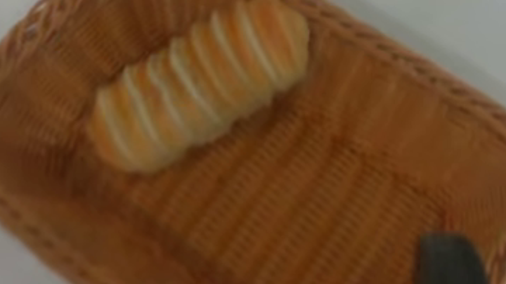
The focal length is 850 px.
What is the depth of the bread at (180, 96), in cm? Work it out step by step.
Real span ≈ 14.5 cm
Edge pixels: (96, 151), (303, 19)
Span in pixels = √((303 - 96)² + (151 - 19)²) = 246 px
Depth = focal length · real span / span in pixels = 850 · 14.5 / 246 = 50.1 cm
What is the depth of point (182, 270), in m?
0.503
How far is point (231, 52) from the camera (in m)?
0.480
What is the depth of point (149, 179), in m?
0.528
